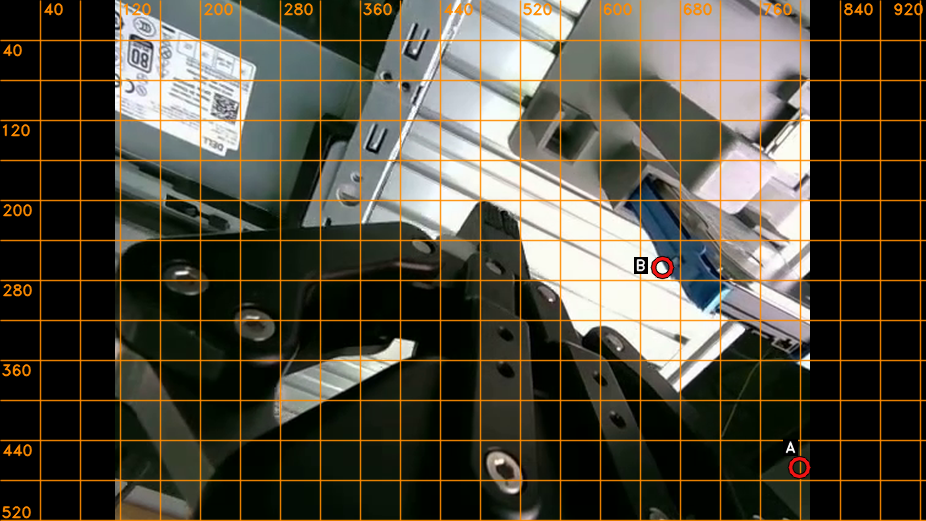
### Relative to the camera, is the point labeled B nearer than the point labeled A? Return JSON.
{"answer": true}

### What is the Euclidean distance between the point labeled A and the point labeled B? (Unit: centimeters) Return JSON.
{"answer_cm": 165.1}

